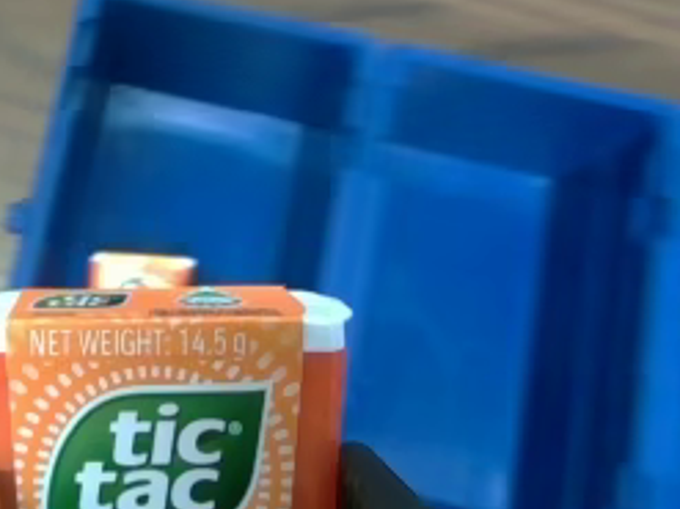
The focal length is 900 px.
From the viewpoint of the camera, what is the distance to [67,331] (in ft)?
0.244

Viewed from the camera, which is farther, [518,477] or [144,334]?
[518,477]

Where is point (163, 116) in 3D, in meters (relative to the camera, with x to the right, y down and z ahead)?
(-0.069, -0.054, 0.345)

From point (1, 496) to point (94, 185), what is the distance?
0.885 feet

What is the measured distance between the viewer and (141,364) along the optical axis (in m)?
0.076

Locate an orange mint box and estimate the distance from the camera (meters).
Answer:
(155, 469), 0.078 meters

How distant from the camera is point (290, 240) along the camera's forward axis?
0.347 meters

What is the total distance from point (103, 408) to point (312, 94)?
0.263 m

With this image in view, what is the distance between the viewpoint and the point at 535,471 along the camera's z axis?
0.347m

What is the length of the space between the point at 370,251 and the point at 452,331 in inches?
1.69

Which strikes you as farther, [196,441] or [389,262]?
[389,262]

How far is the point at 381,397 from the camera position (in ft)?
1.159

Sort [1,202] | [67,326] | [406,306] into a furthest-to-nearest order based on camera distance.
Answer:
[406,306] → [1,202] → [67,326]

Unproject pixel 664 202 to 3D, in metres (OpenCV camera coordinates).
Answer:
(0.098, -0.017, 0.306)

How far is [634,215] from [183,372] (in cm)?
26.7

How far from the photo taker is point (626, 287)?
0.318 meters

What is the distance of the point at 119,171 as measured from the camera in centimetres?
33.9

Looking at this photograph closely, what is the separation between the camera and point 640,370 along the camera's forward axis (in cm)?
30.5
